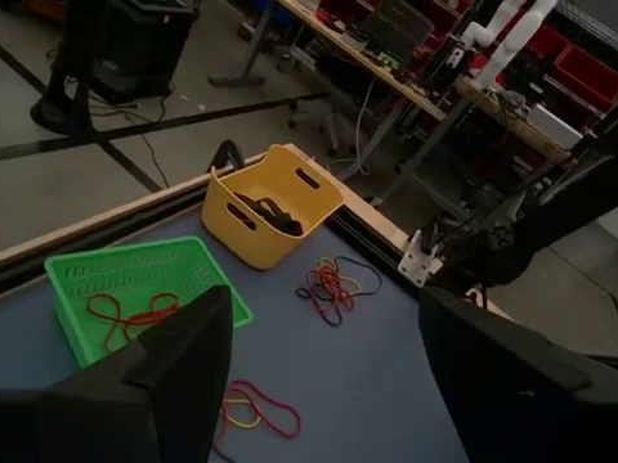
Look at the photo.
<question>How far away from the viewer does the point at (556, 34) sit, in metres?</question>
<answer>3.522 metres</answer>
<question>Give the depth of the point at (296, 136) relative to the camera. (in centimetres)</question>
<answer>317.0 centimetres</answer>
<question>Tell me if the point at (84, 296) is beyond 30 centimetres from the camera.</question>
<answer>Yes</answer>
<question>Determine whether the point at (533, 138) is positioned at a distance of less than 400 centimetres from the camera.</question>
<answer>Yes</answer>
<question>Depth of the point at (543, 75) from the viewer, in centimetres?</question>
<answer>346.5 centimetres</answer>
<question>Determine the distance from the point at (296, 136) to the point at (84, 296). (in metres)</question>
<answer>2.907 metres</answer>
